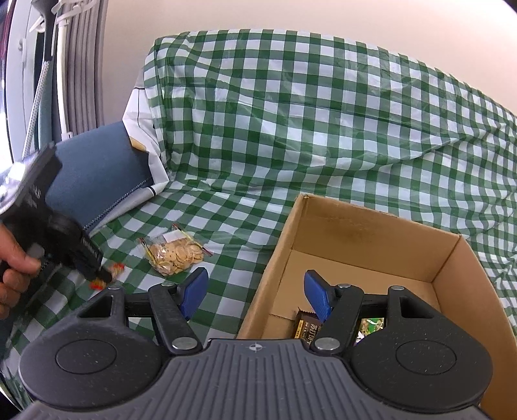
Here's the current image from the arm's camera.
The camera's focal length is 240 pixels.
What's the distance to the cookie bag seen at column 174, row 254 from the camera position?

around 34.8 centimeters

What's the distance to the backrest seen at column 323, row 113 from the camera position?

around 51.7 centimeters

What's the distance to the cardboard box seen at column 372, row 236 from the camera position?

around 32.6 centimeters

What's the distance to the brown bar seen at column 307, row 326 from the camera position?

around 24.3 centimeters

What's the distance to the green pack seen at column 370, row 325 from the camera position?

around 22.6 centimeters

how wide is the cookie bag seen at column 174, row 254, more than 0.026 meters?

yes

